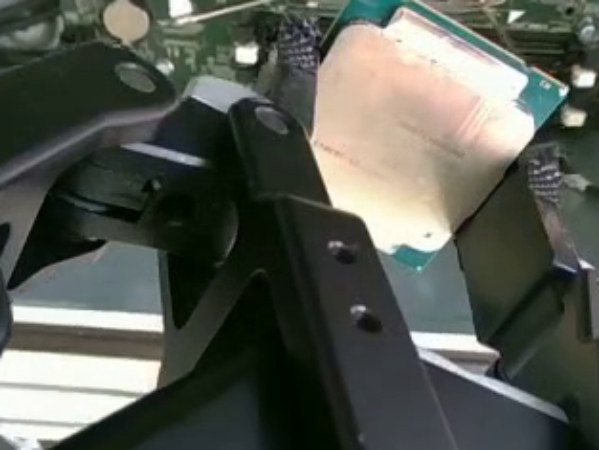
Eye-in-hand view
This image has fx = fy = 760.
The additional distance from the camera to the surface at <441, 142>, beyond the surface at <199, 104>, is 2.8 cm.
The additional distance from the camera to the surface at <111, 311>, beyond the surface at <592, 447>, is 15.3 cm.
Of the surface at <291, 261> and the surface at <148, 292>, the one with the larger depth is the surface at <148, 292>.
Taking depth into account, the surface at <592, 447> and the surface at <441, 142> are 7.2 cm apart.
